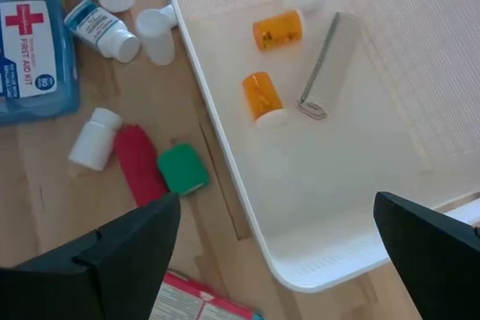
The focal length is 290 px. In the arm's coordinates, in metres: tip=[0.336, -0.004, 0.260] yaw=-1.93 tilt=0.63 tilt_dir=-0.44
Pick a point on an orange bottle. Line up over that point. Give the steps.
Orange bottle: pixel (278, 30)
Spot straight below the gripper: (255, 230)
Error right in the image ≈ 0.029 m
Error up in the image ≈ 0.272 m
Image right, in the arm's axes = (cos(yaw), sin(yaw)) = (cos(-1.93), sin(-1.93)) = (-0.352, -0.936)
Image up, in the arm's axes = (-sin(yaw), cos(yaw)) = (0.936, -0.352)
Move = error right · image right + error up · image up = 0.029 · (-0.352, -0.936) + 0.272 · (0.936, -0.352) = (0.244, -0.123) m
Target = tip + move = (0.336, -0.004) + (0.244, -0.123) = (0.580, -0.127) m
Length of the move = √(0.244² + (-0.123)²) = 0.273 m
Lined up before moving (within 0.02 m)? 0.273 ≥ 0.02, so no
